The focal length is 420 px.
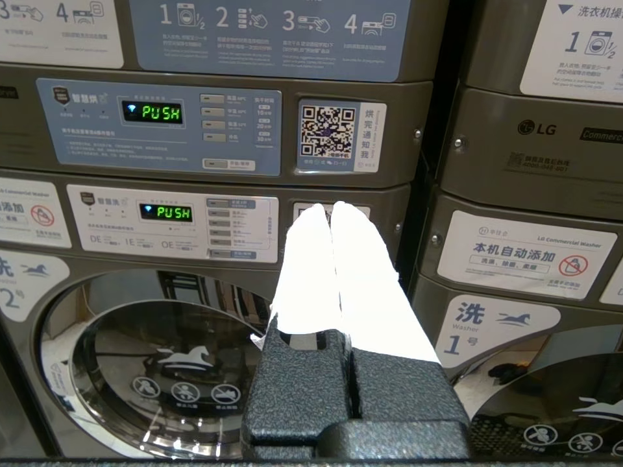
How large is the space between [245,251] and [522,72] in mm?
393

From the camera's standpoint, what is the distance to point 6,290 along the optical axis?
65.4 centimetres

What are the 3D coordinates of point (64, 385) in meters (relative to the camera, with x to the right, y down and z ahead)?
(-0.463, 0.284, 0.762)

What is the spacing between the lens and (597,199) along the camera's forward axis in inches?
19.64

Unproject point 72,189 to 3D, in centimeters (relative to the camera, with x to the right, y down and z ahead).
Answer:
(-31.7, -5.9, 54.2)

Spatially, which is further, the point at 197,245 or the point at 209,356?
the point at 209,356

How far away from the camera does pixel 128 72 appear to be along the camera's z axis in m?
0.46

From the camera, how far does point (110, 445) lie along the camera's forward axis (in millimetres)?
824

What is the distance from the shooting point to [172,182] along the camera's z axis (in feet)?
1.75

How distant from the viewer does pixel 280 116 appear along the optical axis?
48.5 centimetres

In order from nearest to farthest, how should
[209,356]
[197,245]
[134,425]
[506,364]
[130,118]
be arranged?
[130,118] < [197,245] < [506,364] < [209,356] < [134,425]

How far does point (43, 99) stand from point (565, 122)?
0.59 meters

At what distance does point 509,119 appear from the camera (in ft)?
1.53

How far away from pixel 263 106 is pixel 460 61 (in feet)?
0.77

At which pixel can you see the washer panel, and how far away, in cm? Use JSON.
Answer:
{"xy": [172, 221], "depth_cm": 56.2}

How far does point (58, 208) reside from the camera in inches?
22.03

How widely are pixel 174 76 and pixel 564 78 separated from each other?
0.41 metres

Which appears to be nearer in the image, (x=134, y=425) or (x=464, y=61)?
(x=464, y=61)
